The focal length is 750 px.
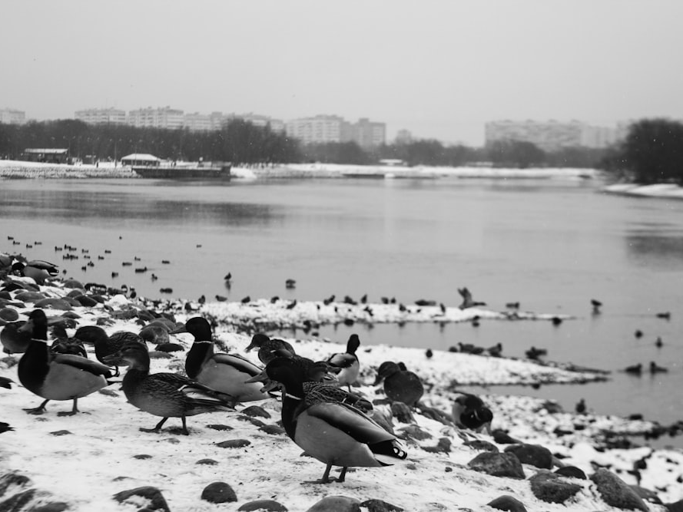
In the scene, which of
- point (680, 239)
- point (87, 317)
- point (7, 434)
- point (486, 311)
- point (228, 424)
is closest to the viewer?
point (7, 434)

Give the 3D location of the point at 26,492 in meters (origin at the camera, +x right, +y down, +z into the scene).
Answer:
(-1.62, 1.22, 3.88)

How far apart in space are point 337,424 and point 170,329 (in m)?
5.57

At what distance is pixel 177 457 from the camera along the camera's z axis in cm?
470

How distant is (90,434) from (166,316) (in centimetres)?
675

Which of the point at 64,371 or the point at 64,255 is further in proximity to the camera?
the point at 64,255

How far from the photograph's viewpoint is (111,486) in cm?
406

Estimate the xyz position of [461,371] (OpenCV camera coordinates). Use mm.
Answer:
(2150, 2068, 13473)

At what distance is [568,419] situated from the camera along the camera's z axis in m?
11.0

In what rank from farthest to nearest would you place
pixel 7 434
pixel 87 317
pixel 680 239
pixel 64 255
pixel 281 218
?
pixel 281 218, pixel 680 239, pixel 64 255, pixel 87 317, pixel 7 434

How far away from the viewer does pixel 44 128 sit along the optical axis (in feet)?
208

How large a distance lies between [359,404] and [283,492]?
1.64 m

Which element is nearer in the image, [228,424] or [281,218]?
[228,424]

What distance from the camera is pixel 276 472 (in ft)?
15.1

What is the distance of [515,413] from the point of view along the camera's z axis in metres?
11.2

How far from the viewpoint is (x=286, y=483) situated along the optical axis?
171 inches

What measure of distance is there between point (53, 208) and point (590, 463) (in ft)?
142

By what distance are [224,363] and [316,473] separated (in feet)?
4.73

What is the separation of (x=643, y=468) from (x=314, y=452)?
6.23m

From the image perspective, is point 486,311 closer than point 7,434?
No

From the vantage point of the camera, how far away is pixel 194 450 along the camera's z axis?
490 cm

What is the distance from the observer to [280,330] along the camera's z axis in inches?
642

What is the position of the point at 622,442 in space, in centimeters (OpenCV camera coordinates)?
(382, 254, 1020)
